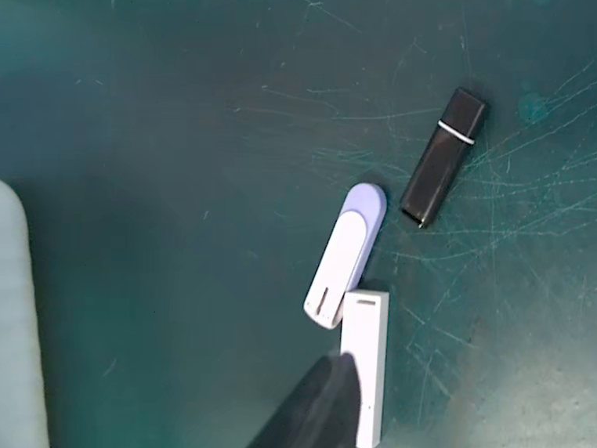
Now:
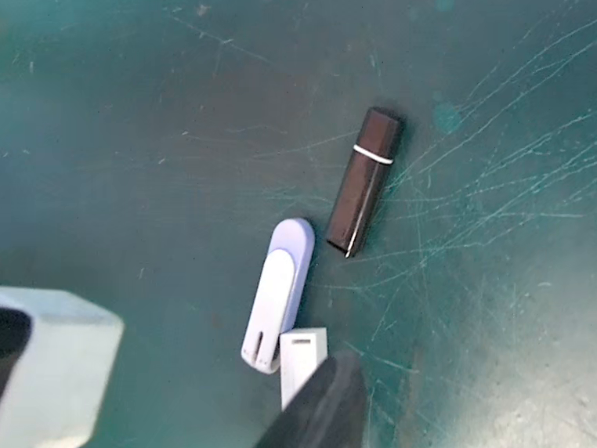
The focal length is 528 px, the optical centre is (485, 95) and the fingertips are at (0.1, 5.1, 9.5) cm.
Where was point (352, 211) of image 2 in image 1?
[430, 184]
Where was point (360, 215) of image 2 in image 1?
[437, 190]
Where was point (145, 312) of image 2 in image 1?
[207, 253]
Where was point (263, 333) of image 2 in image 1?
[328, 288]
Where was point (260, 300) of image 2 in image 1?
[328, 257]
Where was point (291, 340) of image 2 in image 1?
[355, 299]
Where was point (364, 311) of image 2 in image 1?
[430, 282]
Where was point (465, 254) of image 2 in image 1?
[538, 241]
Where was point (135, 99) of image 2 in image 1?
[216, 46]
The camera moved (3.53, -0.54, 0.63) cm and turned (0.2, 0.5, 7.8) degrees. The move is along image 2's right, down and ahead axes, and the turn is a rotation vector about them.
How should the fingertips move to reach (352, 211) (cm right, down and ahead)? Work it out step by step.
Same point in image 1: (430, 184)
Lens distortion: small
Corrected for the turn = (430, 184) rotated by (-0.2, -0.5, -7.8) degrees = (438, 193)
Disparity in x = 438 - 352 = 86 px
Pixels from centre = 438 - 485 = -47 px
Depth = (focal length * move right - pixels from centre * move ahead) / disparity = (528 * 3.53 - (-47) * 0.63) / 86 = (1863.84 - (-29.61)) / 86 = 1893.45 / 86 = 22.0 cm
Right of the camera: about -5.5 cm
Down from the camera: about 4.5 cm
Offset = (right, down, depth) - fingertips = (-5.5, 4.5, 22.0) - (0.1, 5.1, 9.5) = (-5.6, -0.6, 12.5) cm
Between the fingers? no
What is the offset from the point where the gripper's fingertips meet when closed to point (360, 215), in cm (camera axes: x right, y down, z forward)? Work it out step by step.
Same point in image 1: (437, 190)
Lens distortion: small
Corrected for the turn = (437, 190) rotated by (-0.2, -0.5, -7.8) degrees = (446, 198)
Disparity in x = 446 - 360 = 86 px
Pixels from centre = 446 - 485 = -39 px
Depth = (focal length * move right - pixels from centre * move ahead) / disparity = (528 * 3.53 - (-39) * 0.63) / 86 = (1863.84 - (-24.57)) / 86 = 1888.41 / 86 = 22.0 cm
Right of the camera: about -5.2 cm
Down from the camera: about 4.7 cm
Offset = (right, down, depth) - fingertips = (-5.2, 4.7, 22.0) - (0.1, 5.1, 9.5) = (-5.3, -0.4, 12.5) cm
Between the fingers? no
